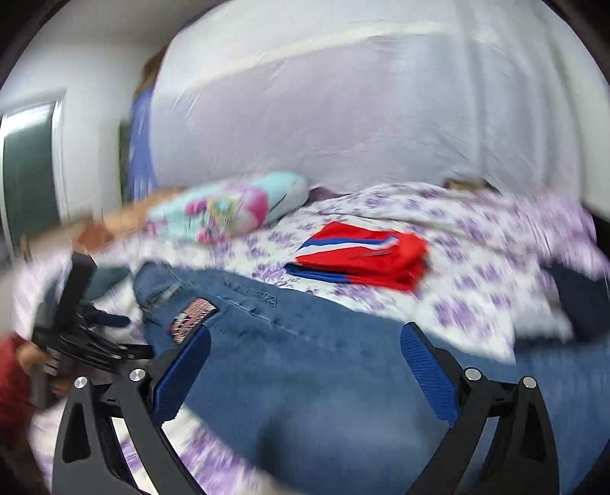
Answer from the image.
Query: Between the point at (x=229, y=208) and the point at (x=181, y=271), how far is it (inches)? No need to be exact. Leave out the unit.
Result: 11
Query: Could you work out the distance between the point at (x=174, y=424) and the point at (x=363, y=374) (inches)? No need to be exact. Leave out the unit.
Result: 7
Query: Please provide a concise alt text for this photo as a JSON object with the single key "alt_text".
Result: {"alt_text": "Wrist-camera view of a gripper above a bed with assorted clothing and fabric spread across it."}
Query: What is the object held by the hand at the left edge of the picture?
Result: A black handheld gripper device
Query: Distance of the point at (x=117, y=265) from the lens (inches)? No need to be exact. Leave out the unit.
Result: 16
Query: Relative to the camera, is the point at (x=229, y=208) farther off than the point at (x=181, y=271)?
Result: yep
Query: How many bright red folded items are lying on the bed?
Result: There is one bright red folded item on the bed.
